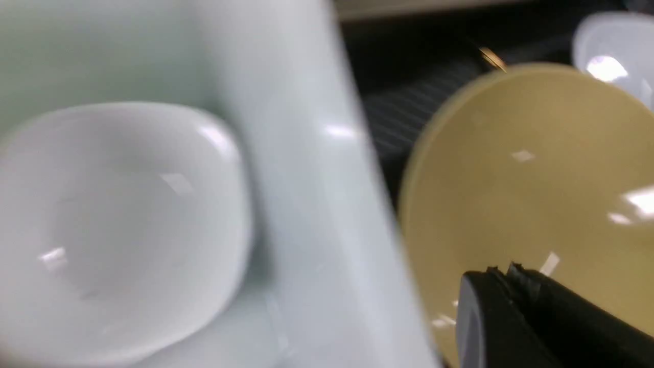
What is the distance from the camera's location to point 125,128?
251 millimetres

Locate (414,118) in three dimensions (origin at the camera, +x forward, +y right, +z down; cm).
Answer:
(37.9, 7.0, -5.9)

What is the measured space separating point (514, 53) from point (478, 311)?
381 millimetres

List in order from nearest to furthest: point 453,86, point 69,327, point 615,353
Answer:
point 615,353, point 69,327, point 453,86

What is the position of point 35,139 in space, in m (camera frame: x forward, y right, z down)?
(0.232, -0.147, -0.025)

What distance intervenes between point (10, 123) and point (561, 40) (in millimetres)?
462

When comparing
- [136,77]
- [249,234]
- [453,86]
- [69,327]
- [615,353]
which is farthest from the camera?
[453,86]

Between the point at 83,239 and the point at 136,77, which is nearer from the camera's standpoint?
the point at 83,239

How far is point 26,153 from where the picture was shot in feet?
0.750

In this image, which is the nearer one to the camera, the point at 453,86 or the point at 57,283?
the point at 57,283

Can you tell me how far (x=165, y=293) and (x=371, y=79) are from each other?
0.746 feet

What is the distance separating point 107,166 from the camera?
0.249 meters

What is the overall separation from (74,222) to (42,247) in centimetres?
2.1

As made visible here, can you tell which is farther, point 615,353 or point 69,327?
point 69,327

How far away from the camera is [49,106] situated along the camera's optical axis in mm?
312

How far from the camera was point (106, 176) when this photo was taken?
24.9 centimetres

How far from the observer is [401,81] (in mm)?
383

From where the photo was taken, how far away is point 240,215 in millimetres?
270

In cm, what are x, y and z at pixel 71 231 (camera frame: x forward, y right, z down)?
(23.8, -13.2, 2.1)

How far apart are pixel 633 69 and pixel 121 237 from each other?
481 mm

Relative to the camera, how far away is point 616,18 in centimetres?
46.2

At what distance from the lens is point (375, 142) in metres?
0.365
